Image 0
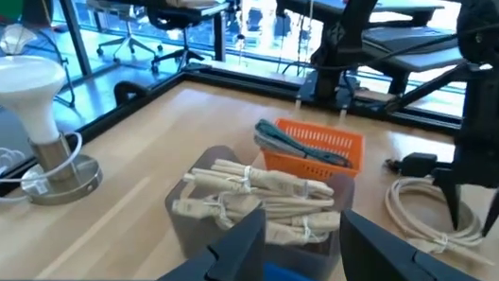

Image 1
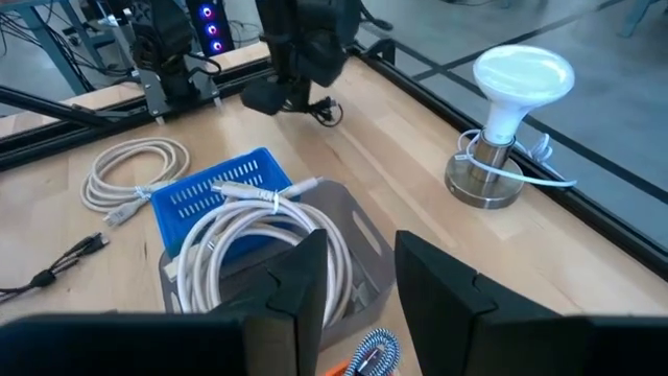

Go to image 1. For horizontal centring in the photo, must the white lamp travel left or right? left
